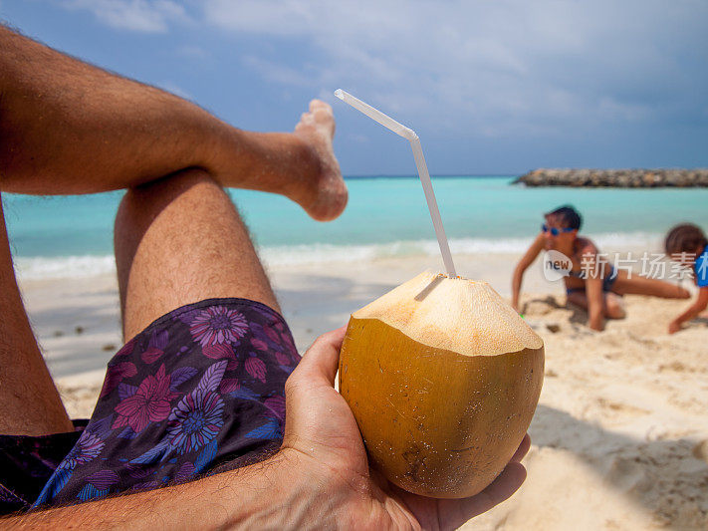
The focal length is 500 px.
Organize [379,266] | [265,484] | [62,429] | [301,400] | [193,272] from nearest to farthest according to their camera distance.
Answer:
[265,484], [301,400], [62,429], [193,272], [379,266]

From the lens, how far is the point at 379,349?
2.96 ft

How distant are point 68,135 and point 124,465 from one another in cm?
85

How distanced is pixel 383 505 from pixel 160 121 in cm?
114

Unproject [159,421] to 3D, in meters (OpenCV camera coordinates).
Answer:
(-0.38, 0.30, 0.98)

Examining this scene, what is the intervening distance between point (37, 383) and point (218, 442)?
0.38 meters

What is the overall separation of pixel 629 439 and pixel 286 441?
1.56 metres

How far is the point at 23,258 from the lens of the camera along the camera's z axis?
7.77m

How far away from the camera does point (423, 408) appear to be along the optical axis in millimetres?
859

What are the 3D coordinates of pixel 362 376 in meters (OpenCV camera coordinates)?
(0.02, 0.20, 0.93)

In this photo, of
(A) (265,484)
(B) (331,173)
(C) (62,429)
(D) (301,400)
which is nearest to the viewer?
(A) (265,484)

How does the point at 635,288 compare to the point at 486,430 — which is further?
the point at 635,288

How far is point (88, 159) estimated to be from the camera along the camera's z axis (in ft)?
4.43

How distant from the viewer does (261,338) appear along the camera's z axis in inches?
45.9

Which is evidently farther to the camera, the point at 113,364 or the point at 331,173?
the point at 331,173

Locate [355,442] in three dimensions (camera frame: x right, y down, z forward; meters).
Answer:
(0.00, 0.31, 0.89)

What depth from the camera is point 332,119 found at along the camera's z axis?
2470 millimetres

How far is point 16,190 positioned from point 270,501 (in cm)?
121

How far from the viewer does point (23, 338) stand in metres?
0.98

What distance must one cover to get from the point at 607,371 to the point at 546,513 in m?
1.35

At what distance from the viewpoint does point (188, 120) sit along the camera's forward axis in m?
1.48

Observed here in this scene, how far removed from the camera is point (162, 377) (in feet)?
3.48

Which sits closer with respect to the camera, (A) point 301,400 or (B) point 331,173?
(A) point 301,400
